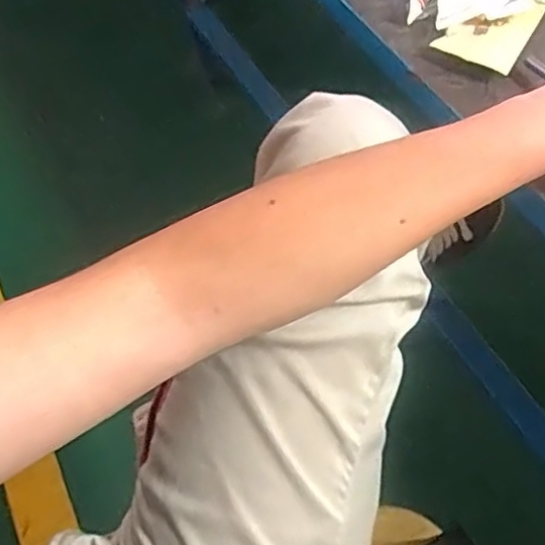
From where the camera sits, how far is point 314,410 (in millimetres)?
419

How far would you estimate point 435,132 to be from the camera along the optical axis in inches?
14.38

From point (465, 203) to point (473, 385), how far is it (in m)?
0.55

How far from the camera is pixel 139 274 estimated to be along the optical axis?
343mm

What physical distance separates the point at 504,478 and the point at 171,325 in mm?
663

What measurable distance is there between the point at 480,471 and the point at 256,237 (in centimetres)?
65.2

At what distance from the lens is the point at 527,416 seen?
0.84 metres

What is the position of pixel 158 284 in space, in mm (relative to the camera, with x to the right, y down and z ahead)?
(-59, 3, 341)

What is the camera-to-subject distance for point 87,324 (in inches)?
12.61

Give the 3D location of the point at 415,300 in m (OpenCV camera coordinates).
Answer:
(0.101, 0.016, 0.442)

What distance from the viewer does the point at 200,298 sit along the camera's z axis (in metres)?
0.34

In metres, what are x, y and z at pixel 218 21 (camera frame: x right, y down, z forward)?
(-0.121, -0.584, 1.388)

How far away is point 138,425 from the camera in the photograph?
52.0 cm

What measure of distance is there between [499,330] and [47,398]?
0.69 m

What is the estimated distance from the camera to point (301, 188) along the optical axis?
344mm

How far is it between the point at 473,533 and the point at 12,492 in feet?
1.85

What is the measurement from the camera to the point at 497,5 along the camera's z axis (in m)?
0.51
